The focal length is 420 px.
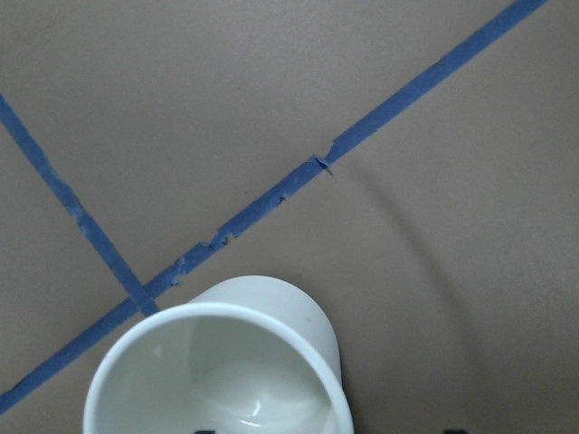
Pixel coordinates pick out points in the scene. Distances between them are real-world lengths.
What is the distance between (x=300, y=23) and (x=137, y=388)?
0.191 metres

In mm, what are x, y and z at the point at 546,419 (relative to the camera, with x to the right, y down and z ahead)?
(131, 104, 212)

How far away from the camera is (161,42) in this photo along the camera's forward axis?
0.747 ft

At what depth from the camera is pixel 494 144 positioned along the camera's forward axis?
8.34 inches

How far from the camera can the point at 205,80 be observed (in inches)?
8.89

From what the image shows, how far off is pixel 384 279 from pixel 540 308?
79mm

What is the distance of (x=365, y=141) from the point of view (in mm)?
218

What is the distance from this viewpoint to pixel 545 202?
8.27 inches

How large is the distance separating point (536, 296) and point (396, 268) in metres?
0.071

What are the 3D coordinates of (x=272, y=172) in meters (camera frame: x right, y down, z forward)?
(-0.010, -0.023, 0.223)

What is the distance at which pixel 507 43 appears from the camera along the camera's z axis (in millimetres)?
210

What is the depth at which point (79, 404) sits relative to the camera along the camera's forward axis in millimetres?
238

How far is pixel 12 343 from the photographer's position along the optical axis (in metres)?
0.241

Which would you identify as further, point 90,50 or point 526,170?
point 90,50

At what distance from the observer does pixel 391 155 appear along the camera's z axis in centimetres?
21.7

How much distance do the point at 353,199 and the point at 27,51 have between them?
201 millimetres

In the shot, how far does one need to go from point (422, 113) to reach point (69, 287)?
8.48 inches

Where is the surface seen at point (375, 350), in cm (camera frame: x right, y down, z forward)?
(4.5, 7.1, 22.0)

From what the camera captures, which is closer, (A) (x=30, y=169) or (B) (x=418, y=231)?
(B) (x=418, y=231)

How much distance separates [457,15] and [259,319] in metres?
0.181
